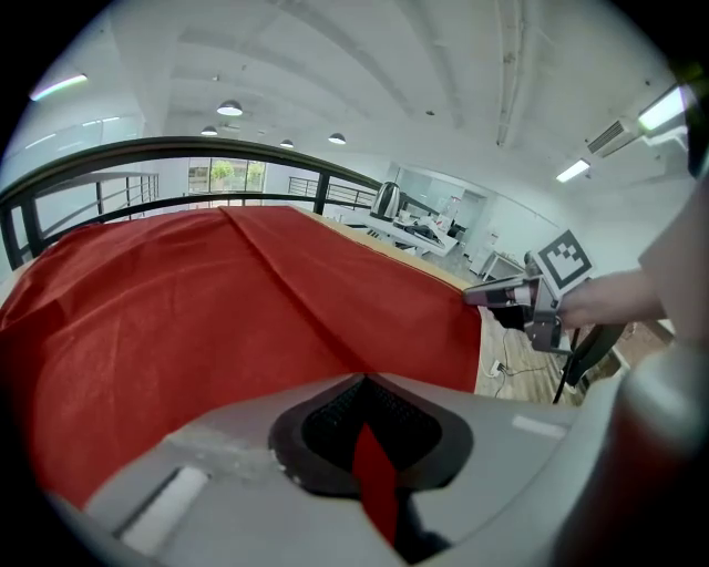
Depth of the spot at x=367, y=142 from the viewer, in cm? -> 448.5 centimeters
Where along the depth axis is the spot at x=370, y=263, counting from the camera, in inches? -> 12.3 inches
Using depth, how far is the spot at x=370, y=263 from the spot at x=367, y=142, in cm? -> 639.6 centimeters
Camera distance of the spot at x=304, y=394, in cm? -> 7.9 centimeters
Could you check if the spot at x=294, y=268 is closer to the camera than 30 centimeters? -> yes
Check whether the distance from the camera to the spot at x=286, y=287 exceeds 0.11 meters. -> yes
